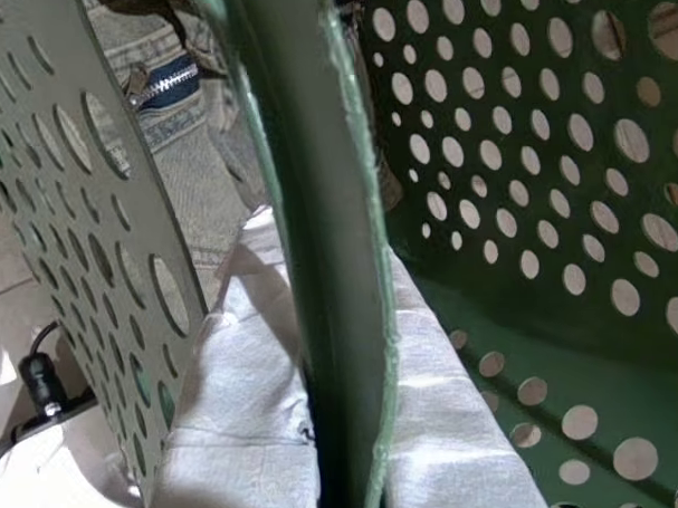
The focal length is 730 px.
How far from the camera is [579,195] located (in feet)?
0.792

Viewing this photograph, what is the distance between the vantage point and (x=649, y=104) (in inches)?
8.43

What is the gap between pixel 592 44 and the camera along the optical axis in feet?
0.731

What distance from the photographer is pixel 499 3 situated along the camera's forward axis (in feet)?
0.788

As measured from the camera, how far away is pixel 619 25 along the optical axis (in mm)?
220

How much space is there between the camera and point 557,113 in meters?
0.235
